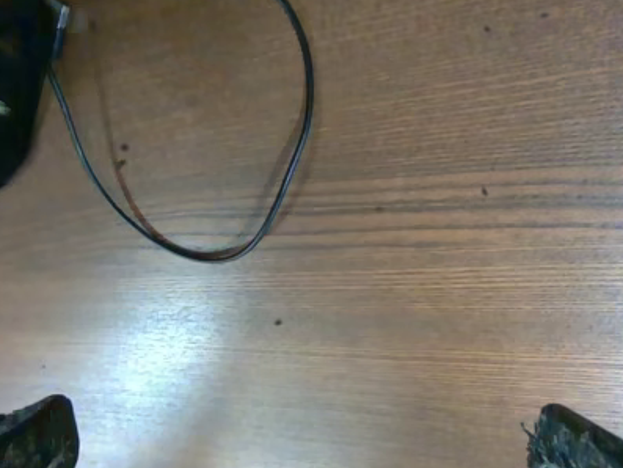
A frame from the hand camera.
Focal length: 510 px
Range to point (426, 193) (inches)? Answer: approx. 9.8 inches
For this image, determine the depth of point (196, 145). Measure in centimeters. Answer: approx. 28.5 centimeters
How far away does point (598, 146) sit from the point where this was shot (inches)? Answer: approx. 8.5 inches
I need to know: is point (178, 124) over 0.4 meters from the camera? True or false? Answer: false
